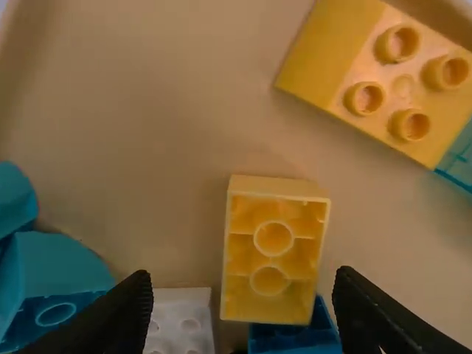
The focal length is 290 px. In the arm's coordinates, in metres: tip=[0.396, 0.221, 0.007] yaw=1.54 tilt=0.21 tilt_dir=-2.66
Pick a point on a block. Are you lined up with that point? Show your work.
Block: at (277, 217)
Where the gripper would land: (245, 273)
Offset right in the picture ≈ 0.010 m
Offset up in the picture ≈ 0.020 m
Picture right, in the arm's axes = (cos(yaw), sin(yaw)) = (cos(1.54), sin(1.54)) = (0.031, 1.000)
Picture up, in the arm's axes = (-sin(yaw), cos(yaw)) = (-1.000, 0.031)
Move = offset right * picture right + offset up * picture up = 0.010 * (0.031, 1.000) + 0.020 * (-1.000, 0.031) = (-0.020, 0.011) m
New position = tip + move = (0.396, 0.221) + (-0.020, 0.011) = (0.376, 0.232) m
Length of the move = sqrt((-0.020)^2 + 0.011^2) = 0.023 m
Lined up (within 0.02 m)? 0.023 >= 0.02, so no
